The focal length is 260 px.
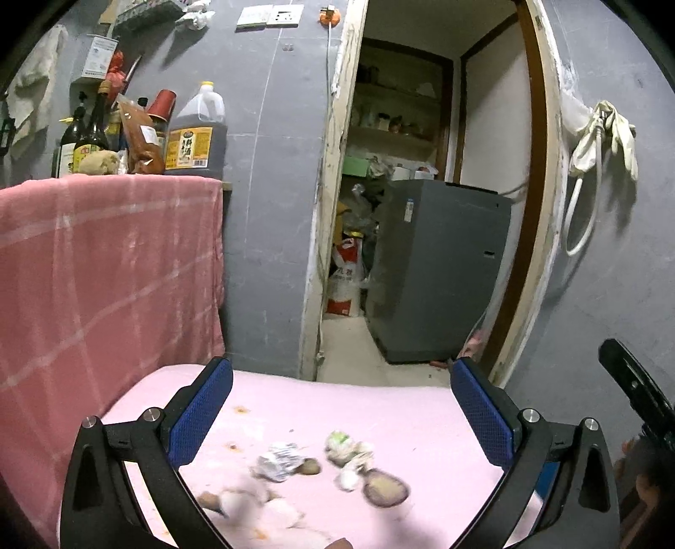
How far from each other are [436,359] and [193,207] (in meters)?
1.211

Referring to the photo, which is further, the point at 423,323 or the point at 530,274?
the point at 423,323

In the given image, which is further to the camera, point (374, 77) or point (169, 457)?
point (374, 77)

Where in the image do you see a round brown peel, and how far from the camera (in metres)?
[386, 490], 0.163 metres

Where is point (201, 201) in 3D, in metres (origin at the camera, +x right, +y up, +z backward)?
(-0.240, 0.146, -0.392)

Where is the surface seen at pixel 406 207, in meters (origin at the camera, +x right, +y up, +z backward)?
(0.290, 0.328, -1.043)

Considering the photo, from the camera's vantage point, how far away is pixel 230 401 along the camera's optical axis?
0.249 m

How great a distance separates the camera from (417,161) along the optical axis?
5.658ft

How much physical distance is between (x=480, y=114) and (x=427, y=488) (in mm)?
1817

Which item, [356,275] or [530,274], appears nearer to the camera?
[530,274]

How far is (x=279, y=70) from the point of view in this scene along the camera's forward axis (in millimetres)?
448

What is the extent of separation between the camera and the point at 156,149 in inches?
15.59

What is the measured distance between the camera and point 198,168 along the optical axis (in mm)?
444

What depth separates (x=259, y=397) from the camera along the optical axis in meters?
0.268

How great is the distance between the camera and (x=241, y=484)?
161mm

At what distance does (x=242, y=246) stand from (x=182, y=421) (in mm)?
575

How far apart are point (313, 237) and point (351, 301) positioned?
1.048m

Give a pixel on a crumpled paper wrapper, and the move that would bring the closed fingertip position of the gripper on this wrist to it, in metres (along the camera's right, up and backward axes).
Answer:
(279, 460), offset (-0.053, -0.124, -0.058)

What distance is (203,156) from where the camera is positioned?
1.442 ft

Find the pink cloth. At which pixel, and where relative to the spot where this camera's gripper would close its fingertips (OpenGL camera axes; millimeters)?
[401, 406], offset (77, -114, -156)
